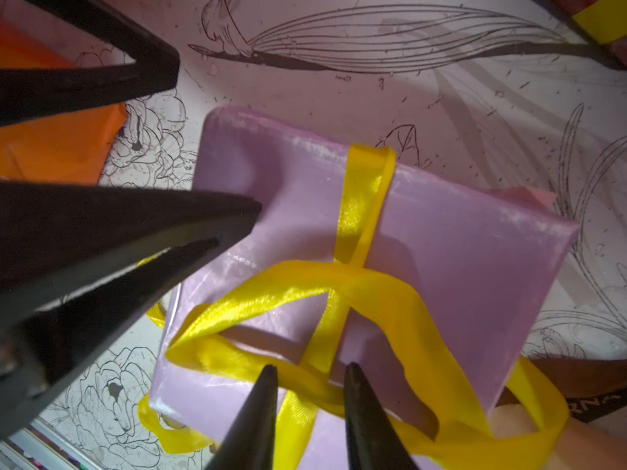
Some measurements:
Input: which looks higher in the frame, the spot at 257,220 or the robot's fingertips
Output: In the frame, the spot at 257,220 appears higher than the robot's fingertips.
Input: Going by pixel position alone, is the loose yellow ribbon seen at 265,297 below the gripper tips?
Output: No.
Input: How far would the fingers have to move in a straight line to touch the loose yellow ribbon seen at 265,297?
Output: My estimate: 3 centimetres.
